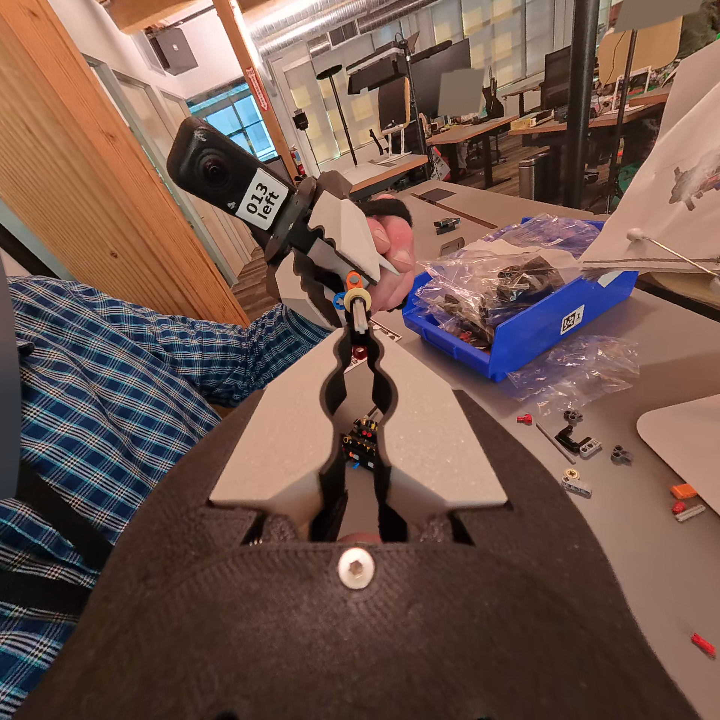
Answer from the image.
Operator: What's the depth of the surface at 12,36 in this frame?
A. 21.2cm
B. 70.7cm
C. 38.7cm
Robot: C.
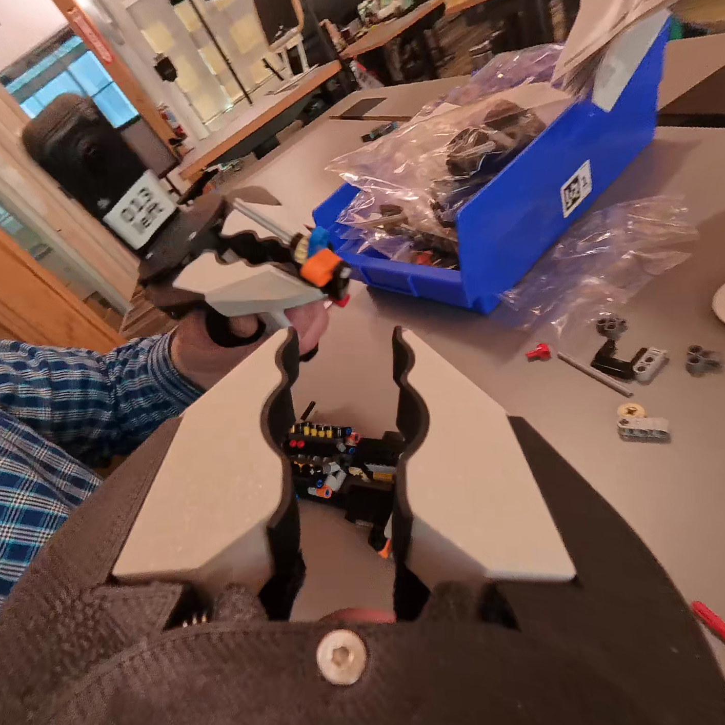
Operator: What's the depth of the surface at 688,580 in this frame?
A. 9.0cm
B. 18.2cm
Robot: B.
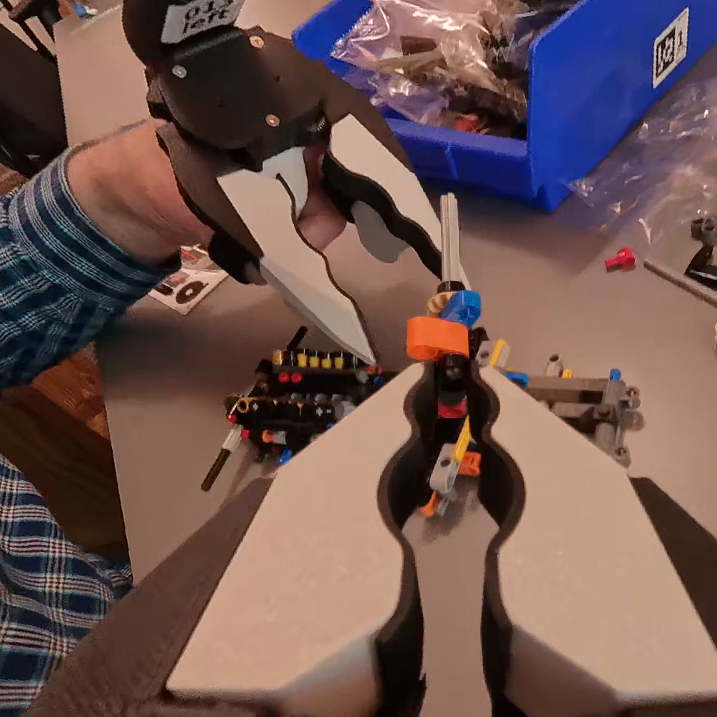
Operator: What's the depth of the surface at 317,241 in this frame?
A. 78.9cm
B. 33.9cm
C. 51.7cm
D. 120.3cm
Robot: B.
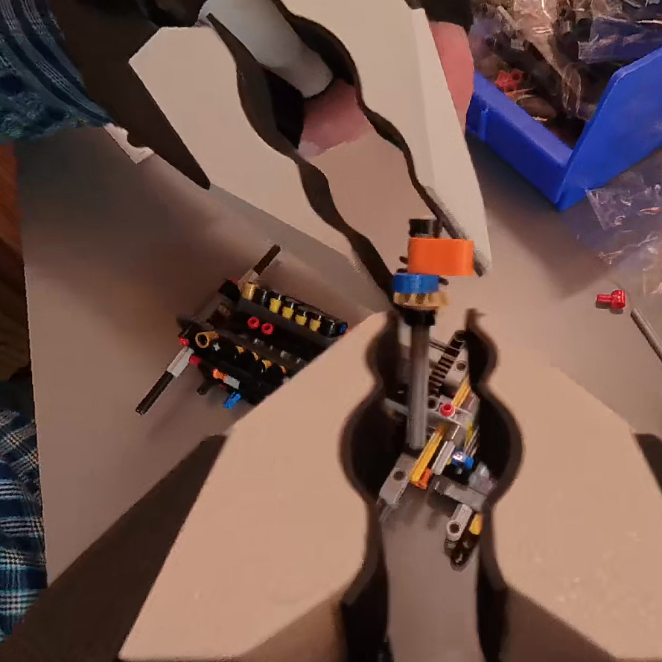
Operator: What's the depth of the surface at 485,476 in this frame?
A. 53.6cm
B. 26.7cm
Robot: B.
